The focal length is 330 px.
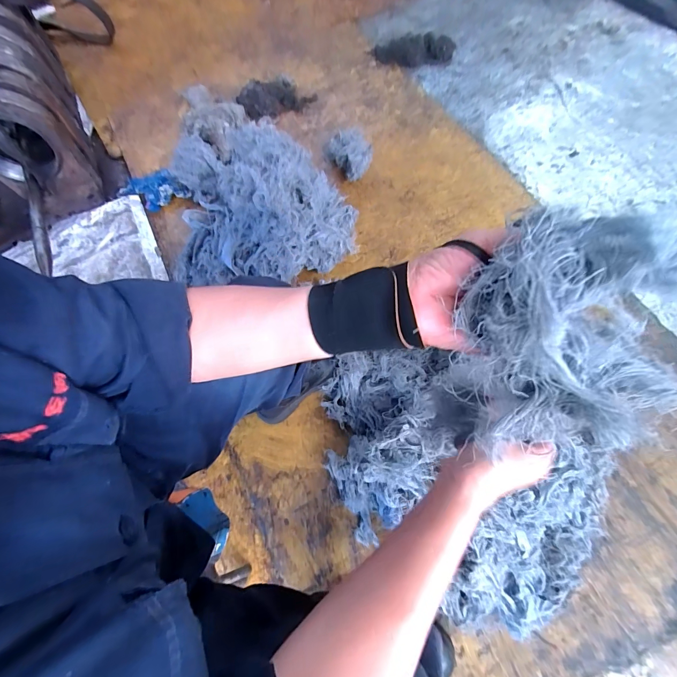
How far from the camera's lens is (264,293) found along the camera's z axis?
29.4 centimetres

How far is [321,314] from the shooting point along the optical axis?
262mm

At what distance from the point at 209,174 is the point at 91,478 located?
100.4 centimetres

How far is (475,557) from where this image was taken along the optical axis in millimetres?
538

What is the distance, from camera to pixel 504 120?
1.01 m

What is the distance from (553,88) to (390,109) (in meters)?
0.51

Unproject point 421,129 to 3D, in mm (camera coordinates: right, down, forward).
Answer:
(258, -646, 1037)

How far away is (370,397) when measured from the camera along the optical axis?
0.75 metres

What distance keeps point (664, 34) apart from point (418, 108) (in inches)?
34.16

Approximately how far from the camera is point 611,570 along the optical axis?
64.7 centimetres

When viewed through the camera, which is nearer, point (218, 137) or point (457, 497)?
point (457, 497)

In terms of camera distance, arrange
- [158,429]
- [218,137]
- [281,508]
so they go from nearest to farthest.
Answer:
[158,429], [281,508], [218,137]

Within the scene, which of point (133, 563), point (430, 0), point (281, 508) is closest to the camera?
point (133, 563)

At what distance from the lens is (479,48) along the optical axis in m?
1.12

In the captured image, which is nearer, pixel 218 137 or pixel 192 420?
pixel 192 420

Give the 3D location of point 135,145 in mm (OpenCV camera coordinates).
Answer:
(-721, -687, 1191)

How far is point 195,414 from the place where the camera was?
37.5 cm

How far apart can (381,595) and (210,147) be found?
1.19 m

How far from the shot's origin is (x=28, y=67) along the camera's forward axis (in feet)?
3.52

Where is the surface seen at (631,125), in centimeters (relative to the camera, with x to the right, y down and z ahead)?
(84.5, -61.6, 96.6)

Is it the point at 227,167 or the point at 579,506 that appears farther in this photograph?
the point at 227,167

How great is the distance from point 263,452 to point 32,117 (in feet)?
3.60

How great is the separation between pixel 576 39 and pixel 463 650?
5.724 ft
